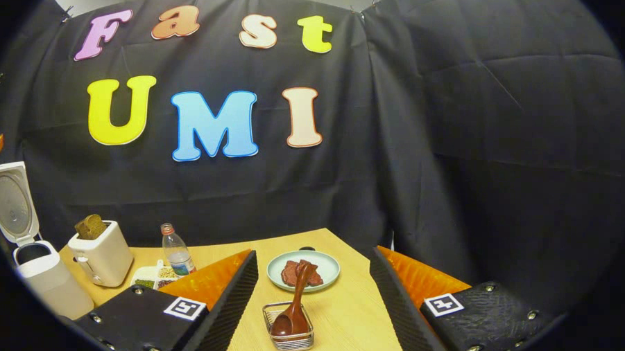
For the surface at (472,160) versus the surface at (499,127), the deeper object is the surface at (472,160).
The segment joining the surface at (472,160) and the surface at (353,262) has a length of 0.60 metres.
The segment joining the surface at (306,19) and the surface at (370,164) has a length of 0.97 metres.
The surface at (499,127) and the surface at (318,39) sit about 0.99 metres from each other.
